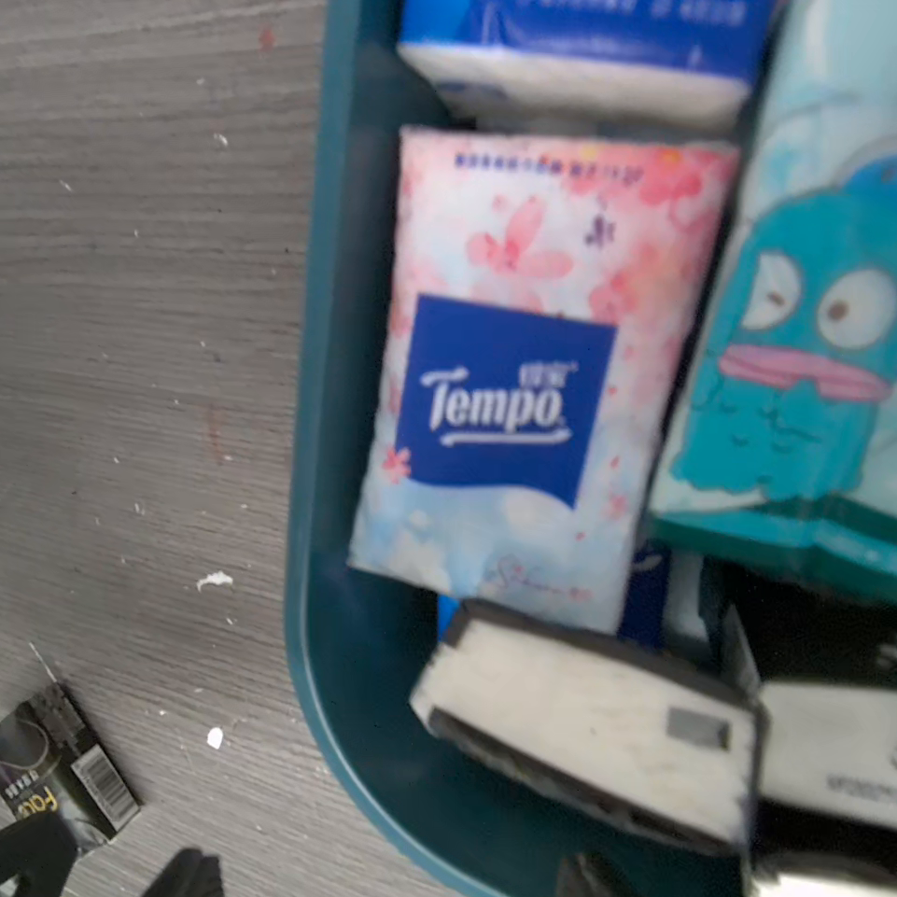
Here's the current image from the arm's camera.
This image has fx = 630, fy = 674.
Query: Down or up: in the picture, where is the blue packet @ [585, 33] compared with the pink-white Tempo packet @ [515, 383]?
Result: up
Query: State which side of the image the blue packet @ [585, 33] should be moved toward to align with the gripper.
Result: left
Query: In this image, should the gripper shift left or right to widen the gap between itself and the pink-white Tempo packet @ [515, 383]?
Result: left
